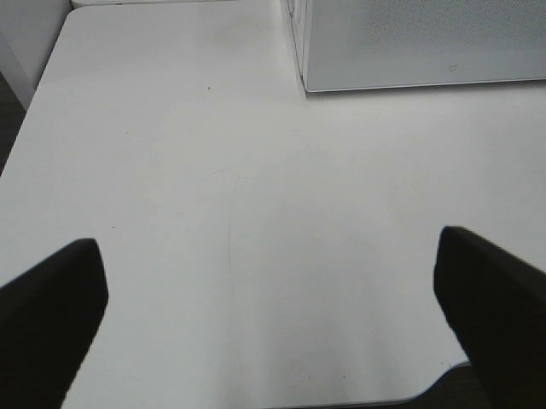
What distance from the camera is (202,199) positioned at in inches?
17.33

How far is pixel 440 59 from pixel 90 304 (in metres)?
0.496

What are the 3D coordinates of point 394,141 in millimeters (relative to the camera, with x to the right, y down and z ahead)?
(143, -52, 489)

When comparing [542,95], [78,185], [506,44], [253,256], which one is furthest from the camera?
[542,95]

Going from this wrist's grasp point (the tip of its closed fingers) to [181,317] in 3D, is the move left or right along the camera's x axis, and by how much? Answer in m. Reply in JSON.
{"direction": "left", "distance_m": 0.077}

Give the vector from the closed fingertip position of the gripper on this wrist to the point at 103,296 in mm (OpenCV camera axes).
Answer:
(-48, 0, 1)

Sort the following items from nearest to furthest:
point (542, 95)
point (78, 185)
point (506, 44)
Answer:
point (78, 185), point (506, 44), point (542, 95)

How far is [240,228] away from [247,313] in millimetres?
87

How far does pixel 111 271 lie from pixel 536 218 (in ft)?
1.354

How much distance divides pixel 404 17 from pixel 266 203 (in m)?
0.248

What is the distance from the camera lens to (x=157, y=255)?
40.0cm

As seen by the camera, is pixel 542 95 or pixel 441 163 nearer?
pixel 441 163

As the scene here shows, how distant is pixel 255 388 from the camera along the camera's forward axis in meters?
0.327

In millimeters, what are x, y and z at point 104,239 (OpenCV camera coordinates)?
(-162, 53, 412)

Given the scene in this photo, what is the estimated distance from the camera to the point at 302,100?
1.759 ft

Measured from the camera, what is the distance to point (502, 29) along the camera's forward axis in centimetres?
47.5

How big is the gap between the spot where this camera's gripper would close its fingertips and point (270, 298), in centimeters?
26.0

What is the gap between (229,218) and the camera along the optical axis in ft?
1.395

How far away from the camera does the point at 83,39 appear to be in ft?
2.054

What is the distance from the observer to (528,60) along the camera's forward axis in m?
0.512

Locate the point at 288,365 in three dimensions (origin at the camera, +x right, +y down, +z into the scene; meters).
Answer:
(0.014, 0.143, 0.337)

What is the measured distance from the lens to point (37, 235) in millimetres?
416

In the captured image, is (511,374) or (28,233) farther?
(28,233)

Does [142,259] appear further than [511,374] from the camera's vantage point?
Yes

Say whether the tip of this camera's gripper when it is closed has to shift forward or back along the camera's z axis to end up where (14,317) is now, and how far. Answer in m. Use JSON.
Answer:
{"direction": "back", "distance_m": 0.040}

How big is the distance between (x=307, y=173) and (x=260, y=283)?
138 mm
